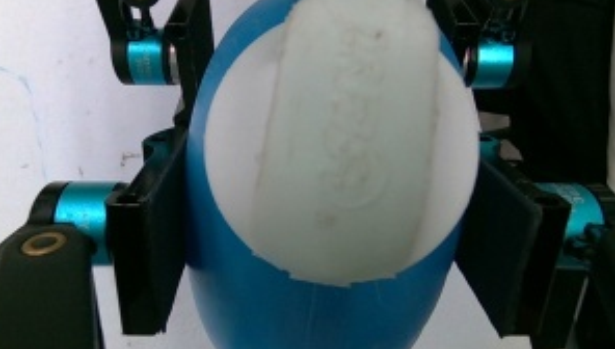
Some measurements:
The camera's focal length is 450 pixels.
(1) Measure the straight-line distance from the blue bottle at (304, 337) to the white cap at (345, 131).
(A) 2.7 in (B) 1.8 in
Solution: (B) 1.8 in
(2) How far are the surface at (514, 181) and the surface at (291, 323) from each other?
(A) 1.9 in (B) 3.0 in (C) 4.8 in (D) 7.5 in
Solution: (A) 1.9 in
(3) Along the viewing direction, how far away is the white cap at (345, 131)?
(A) 4.6 in (B) 2.5 in
Solution: (B) 2.5 in
(4) What's the z-distance of the surface at (537, 300) from the camera?
(A) 1.8 in (B) 3.2 in (C) 1.0 in (D) 5.8 in
Solution: (B) 3.2 in
(5) In terms of depth, which comes first from the camera: the blue bottle at (304, 337) or the surface at (420, 32)?
(A) the blue bottle at (304, 337) (B) the surface at (420, 32)
Solution: (B) the surface at (420, 32)
(6) whats closer to the camera the surface at (564, 121) or the surface at (578, 316)
(A) the surface at (564, 121) (B) the surface at (578, 316)
Solution: (B) the surface at (578, 316)
(7) Compute the norm of the vector from the surface at (233, 329) to the surface at (578, 316).
(A) 7.6 in (B) 1.4 in (C) 4.3 in (D) 2.4 in
Solution: (D) 2.4 in
